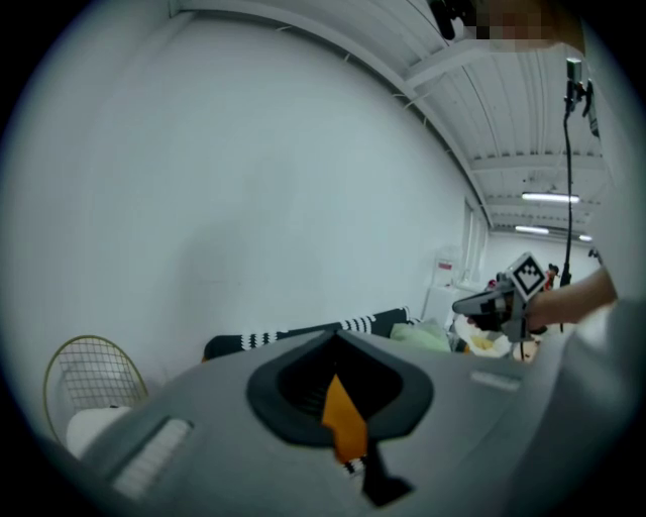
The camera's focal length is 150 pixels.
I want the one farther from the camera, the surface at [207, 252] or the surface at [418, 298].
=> The surface at [418, 298] is more distant.
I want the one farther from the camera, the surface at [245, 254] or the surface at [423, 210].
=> The surface at [423, 210] is more distant.
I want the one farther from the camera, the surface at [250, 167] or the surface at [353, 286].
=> The surface at [353, 286] is more distant.
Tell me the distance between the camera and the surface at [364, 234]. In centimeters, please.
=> Around 119.1 cm.
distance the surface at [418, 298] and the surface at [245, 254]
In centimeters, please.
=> It's about 202.4 cm.
